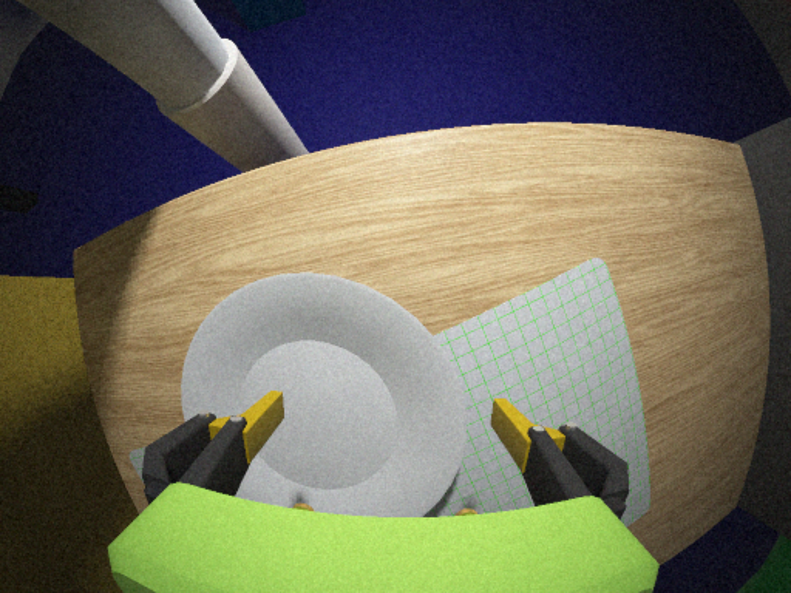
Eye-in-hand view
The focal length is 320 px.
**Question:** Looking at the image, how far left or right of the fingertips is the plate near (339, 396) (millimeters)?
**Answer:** Approximately 34 mm left.

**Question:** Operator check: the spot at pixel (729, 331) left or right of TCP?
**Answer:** The spot at pixel (729, 331)? right.

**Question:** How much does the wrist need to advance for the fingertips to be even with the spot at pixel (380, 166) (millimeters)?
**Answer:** Approx. 74 mm.

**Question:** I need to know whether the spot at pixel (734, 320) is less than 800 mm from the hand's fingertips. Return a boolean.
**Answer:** true

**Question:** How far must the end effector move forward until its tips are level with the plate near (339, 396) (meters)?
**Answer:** Roughly 0.061 m.

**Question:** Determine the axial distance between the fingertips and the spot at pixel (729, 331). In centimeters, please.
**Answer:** 5.5 cm from the fingertips.

